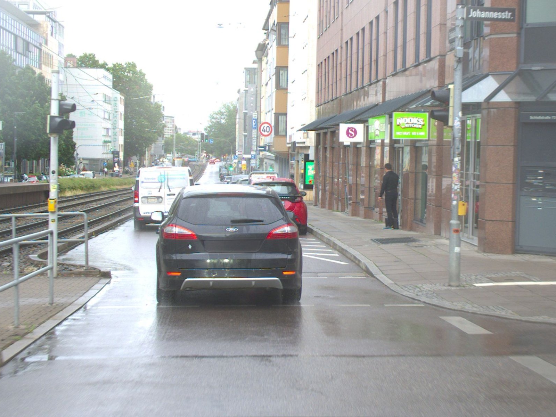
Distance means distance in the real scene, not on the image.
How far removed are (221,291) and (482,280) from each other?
4.56m

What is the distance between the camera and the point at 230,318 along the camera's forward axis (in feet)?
43.8

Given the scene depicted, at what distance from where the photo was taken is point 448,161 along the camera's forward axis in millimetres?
26066

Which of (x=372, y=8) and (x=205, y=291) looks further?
(x=372, y=8)

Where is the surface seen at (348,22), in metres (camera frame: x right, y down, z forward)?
(2.87, -7.56, 48.68)

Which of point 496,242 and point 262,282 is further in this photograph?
point 496,242

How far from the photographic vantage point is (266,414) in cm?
787

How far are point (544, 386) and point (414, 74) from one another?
22723mm

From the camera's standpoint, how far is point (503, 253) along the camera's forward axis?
20883mm

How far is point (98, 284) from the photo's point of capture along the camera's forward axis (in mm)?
16938

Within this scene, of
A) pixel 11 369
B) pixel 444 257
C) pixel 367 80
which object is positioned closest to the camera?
pixel 11 369

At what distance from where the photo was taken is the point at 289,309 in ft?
45.4

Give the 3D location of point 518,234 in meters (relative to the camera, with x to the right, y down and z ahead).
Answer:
(4.25, 0.45, 20.91)

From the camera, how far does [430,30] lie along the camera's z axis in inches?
1158

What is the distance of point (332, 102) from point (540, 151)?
35586mm

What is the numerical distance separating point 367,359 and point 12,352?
3080 millimetres

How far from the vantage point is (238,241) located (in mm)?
13678

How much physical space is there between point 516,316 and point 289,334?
2883 millimetres

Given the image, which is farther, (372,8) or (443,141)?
(372,8)

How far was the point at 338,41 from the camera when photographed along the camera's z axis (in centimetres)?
5268

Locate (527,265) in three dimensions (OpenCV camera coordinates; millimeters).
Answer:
(3961, 901, 18838)

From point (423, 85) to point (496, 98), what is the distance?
30.8ft

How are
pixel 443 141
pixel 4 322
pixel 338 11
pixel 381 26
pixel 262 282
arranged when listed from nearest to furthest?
pixel 4 322
pixel 262 282
pixel 443 141
pixel 381 26
pixel 338 11
